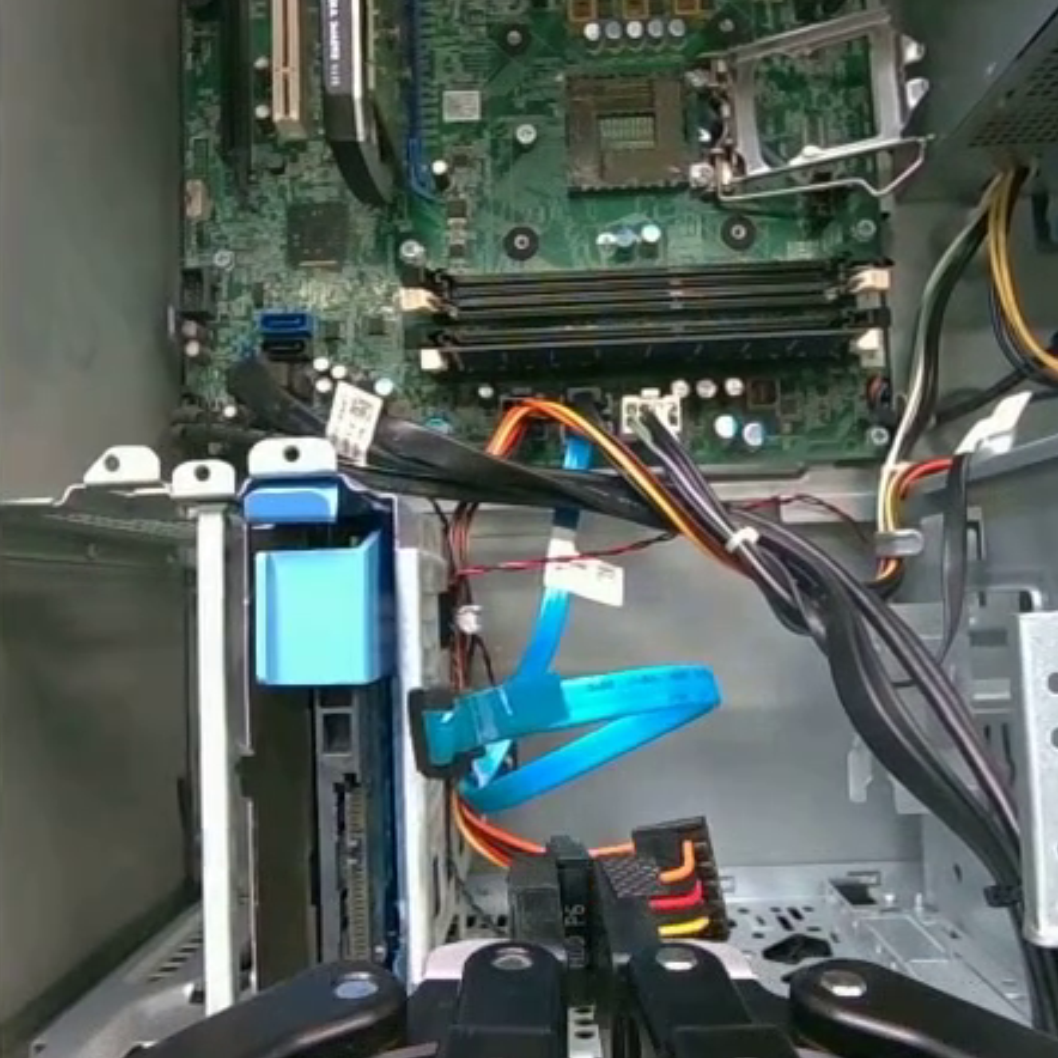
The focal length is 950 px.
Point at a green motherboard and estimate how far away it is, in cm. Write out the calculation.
Pixel: (546, 235)
Edges: (187, 209), (879, 209)
Size in the image = 879 - 187 = 692 px
Physical size ~ 23.9 cm
Depth = focal length * physical size / size in the image = 950 * 23.9 / 692 = 32.8 cm
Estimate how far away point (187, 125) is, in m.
0.337
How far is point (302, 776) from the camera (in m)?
0.187
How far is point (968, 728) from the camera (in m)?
0.221
